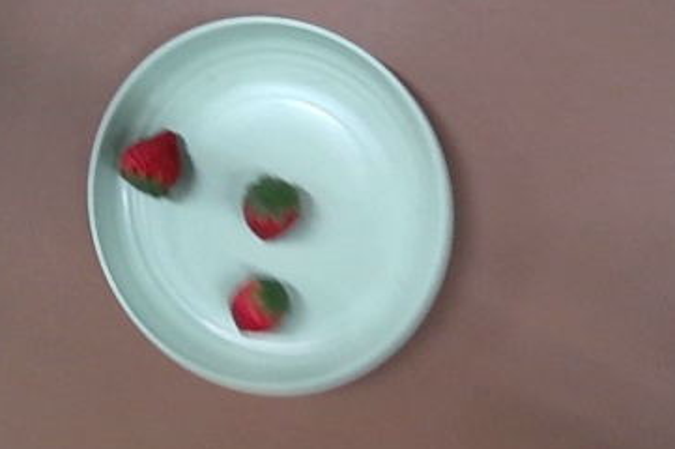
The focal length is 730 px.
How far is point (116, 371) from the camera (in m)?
0.446
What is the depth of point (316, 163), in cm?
39.2
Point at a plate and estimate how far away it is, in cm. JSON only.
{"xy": [371, 158], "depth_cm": 38.5}
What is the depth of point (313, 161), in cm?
39.2
